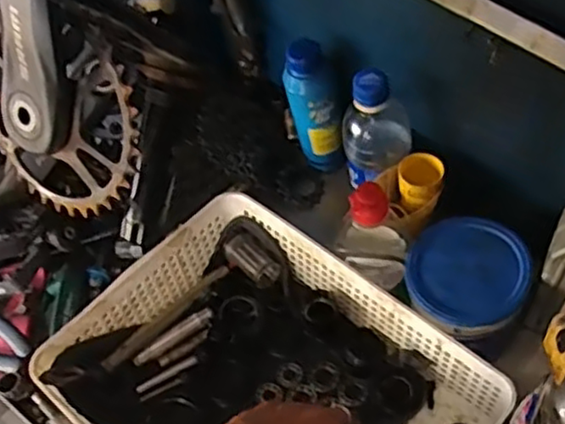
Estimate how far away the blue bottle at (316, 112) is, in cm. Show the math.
Edge pixels: (296, 39), (330, 171)
True size ≈ 13.5 cm
Size in the image = √((330 − 296)² + (171 − 39)²) = 136 px
Focal length ≈ 670 px
Depth = focal length × true size / size in the image = 670 × 13.5 / 136 = 66.5 cm
